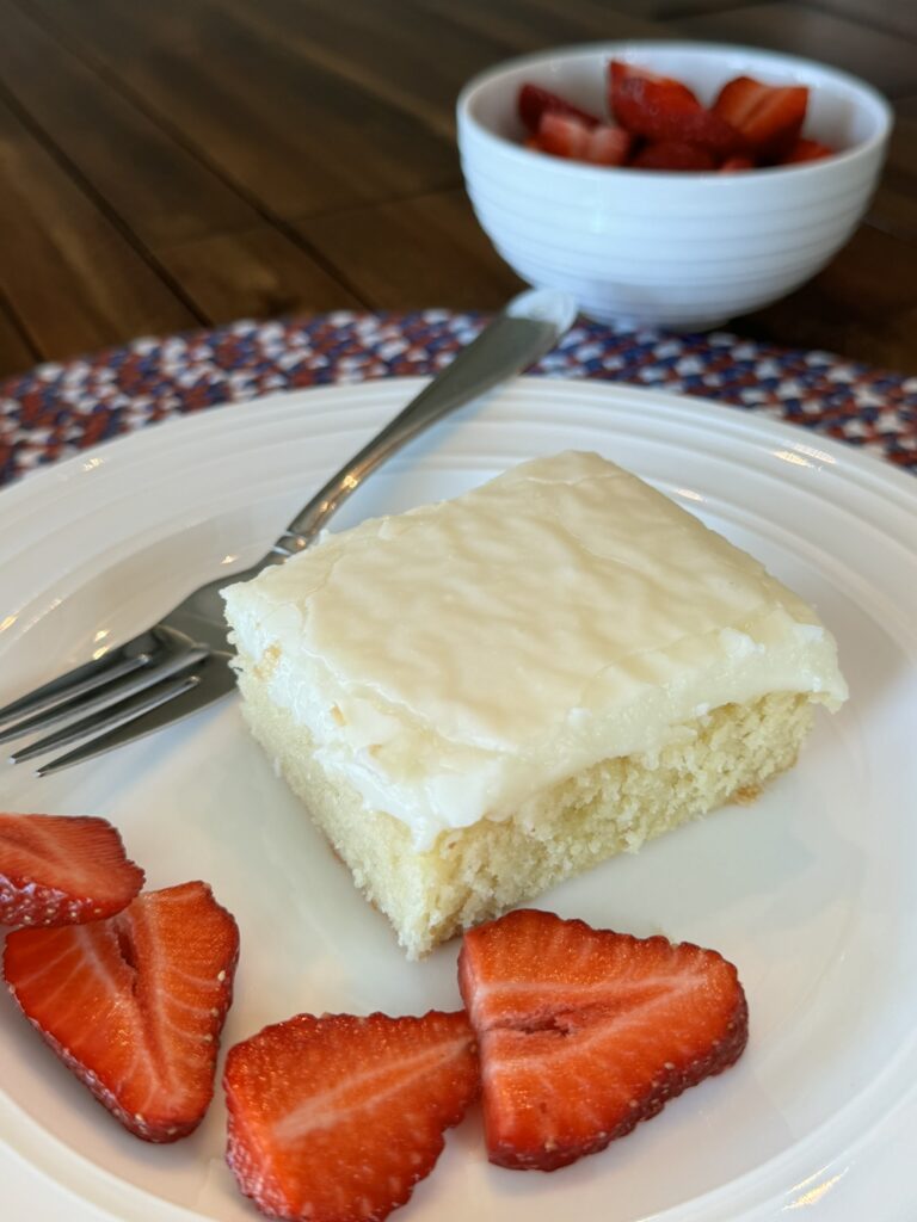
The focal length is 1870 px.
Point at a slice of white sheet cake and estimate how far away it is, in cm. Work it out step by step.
Location: (522, 687)
Opposite edges: (253, 730), (830, 639)
Apparent size = sqrt((830 - 253)^2 + (730 - 639)^2) = 584 px
Physical size: about 7.8 cm
Distance from the camera = focal length * physical size / apparent size = 1870 * 7.8 / 584 = 25.0 cm
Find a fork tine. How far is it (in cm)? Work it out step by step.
Location: (154, 714)
Opposite edges: (37, 775), (231, 670)
Apparent size = sqrt((231 - 37)^2 + (775 - 670)^2) = 221 px
Physical size: about 3.1 cm
Distance from the camera = focal length * physical size / apparent size = 1870 * 3.1 / 221 = 26.2 cm
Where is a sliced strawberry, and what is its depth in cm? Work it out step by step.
Location: (589, 1031)
Opposite edges: (480, 1056), (743, 995)
Apparent size = sqrt((743 - 480)^2 + (1056 - 995)^2) = 270 px
Physical size: about 3.2 cm
Distance from the camera = focal length * physical size / apparent size = 1870 * 3.2 / 270 = 22.2 cm
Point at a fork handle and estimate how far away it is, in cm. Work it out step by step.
Location: (442, 400)
Opposite edges: (270, 556), (568, 295)
Apparent size = sqrt((568 - 270)^2 + (556 - 295)^2) = 396 px
Physical size: about 6.6 cm
Distance from the camera = focal length * physical size / apparent size = 1870 * 6.6 / 396 = 31.2 cm
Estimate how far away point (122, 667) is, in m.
0.269
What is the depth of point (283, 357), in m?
0.349
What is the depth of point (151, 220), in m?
0.415
